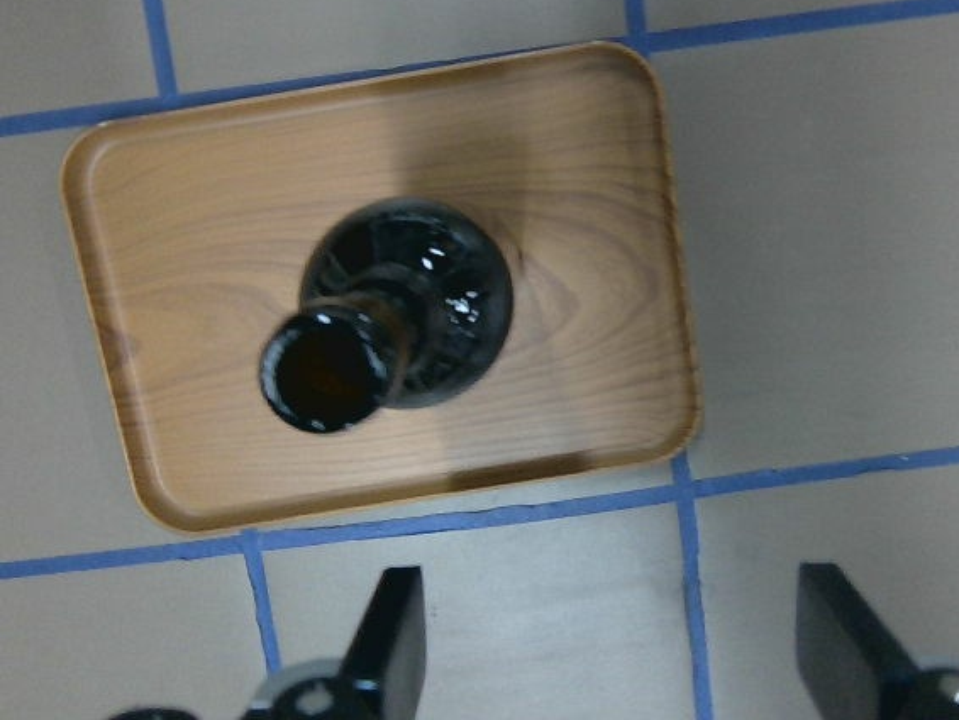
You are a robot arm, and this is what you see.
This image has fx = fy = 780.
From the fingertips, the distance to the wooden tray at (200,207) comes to 33 centimeters.
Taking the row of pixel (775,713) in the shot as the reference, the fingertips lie above it.
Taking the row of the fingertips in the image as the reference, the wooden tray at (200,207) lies above it.
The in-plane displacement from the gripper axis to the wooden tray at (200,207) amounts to 19 centimeters left and 9 centimeters up.
